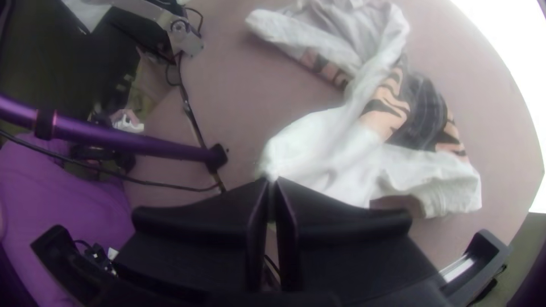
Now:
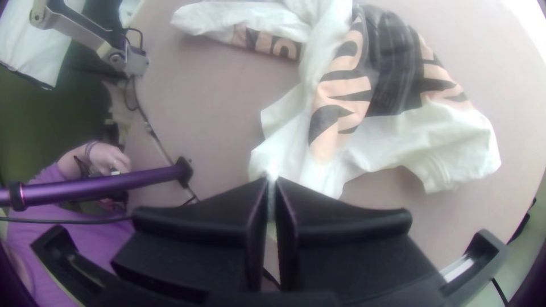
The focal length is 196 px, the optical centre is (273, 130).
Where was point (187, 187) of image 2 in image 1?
[214, 173]
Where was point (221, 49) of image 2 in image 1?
[288, 63]
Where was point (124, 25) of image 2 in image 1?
[179, 2]
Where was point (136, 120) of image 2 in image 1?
[173, 96]
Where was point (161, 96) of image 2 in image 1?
[212, 82]
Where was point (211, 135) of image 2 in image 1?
[259, 133]
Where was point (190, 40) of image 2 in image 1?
[255, 42]
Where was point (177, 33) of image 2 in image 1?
[242, 31]
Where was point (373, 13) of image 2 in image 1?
[418, 77]
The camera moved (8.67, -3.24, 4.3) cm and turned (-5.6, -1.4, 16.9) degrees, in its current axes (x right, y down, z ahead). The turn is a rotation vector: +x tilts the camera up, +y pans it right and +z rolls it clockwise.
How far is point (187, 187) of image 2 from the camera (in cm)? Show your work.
In image 1: (214, 173)
Lens distortion: too large to triangulate
Depth ≈ 35.5 cm
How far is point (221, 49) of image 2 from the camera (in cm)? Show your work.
In image 1: (288, 63)
Lens distortion: too large to triangulate
Depth ≈ 32.4 cm
